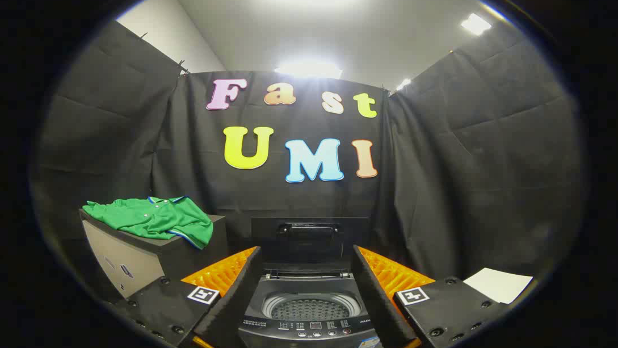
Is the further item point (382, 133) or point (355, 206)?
point (382, 133)

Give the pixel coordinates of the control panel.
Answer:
(316, 327)

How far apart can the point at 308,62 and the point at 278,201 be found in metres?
2.608

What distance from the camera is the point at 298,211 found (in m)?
1.078

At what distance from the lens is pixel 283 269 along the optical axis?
0.486m

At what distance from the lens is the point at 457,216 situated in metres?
0.715

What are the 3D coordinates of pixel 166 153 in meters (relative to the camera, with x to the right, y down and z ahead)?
(-0.880, -0.148, 0.894)

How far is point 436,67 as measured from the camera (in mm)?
812

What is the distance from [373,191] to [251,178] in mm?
789

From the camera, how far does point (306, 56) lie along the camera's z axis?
2.293m

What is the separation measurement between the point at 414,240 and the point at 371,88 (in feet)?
4.719

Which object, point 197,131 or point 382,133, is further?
point 382,133

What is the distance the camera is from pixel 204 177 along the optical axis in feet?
3.306

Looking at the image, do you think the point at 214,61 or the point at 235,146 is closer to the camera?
the point at 235,146

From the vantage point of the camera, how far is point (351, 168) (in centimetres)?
118.7

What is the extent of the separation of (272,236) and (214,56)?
2.904m

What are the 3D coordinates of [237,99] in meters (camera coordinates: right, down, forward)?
(-0.517, -0.617, 1.174)

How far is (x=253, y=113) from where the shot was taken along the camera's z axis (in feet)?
3.891
